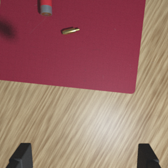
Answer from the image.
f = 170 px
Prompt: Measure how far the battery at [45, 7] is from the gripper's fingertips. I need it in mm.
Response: 346

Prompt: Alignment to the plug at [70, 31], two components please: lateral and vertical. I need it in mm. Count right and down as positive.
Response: (-43, -116)

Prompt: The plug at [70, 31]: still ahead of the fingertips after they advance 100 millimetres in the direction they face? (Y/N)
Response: Y.

